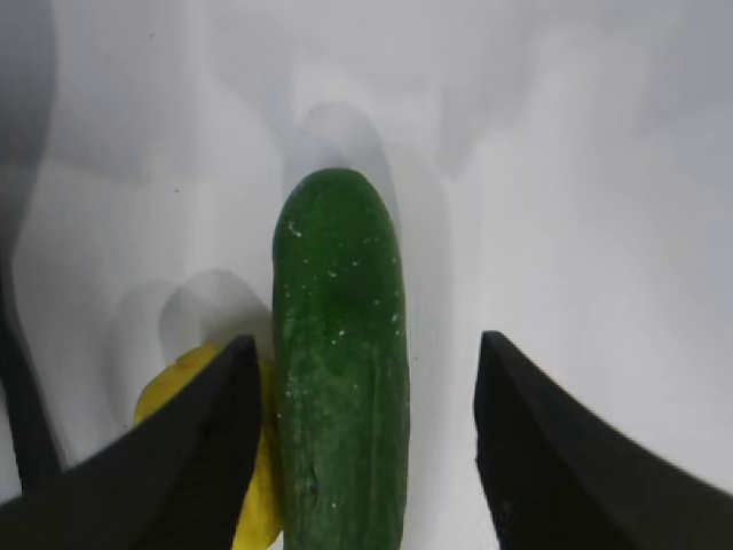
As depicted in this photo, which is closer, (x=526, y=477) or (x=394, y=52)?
(x=526, y=477)

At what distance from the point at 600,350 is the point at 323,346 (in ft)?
0.30

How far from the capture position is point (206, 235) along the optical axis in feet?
0.65

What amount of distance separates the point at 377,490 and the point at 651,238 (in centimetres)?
11.3

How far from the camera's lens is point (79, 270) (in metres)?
0.21

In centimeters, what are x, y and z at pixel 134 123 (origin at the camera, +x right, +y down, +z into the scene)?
(-8.1, -4.5, 19.7)

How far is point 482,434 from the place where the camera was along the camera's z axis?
0.11 meters

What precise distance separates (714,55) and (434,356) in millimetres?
124

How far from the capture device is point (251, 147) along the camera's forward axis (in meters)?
0.19

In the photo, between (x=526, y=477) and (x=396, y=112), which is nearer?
(x=526, y=477)

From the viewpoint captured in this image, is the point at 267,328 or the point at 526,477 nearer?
the point at 526,477

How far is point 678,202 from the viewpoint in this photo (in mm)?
171

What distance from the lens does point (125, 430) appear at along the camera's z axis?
22.1 cm

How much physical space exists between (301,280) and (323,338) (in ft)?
0.06

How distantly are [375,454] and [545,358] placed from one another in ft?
0.22

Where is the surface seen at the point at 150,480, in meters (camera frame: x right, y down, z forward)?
(-0.026, 0.027, 0.069)

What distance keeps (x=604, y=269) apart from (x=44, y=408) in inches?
8.55

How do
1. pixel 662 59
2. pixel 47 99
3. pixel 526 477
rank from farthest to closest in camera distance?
pixel 47 99 > pixel 662 59 > pixel 526 477

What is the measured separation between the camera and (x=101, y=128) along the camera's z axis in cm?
19.9

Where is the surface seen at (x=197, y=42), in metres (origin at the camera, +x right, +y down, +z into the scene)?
(-0.057, -0.070, 0.187)

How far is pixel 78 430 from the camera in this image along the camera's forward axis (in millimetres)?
225

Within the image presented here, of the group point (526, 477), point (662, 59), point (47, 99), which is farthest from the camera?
point (47, 99)

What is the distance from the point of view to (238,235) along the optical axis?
0.647 feet
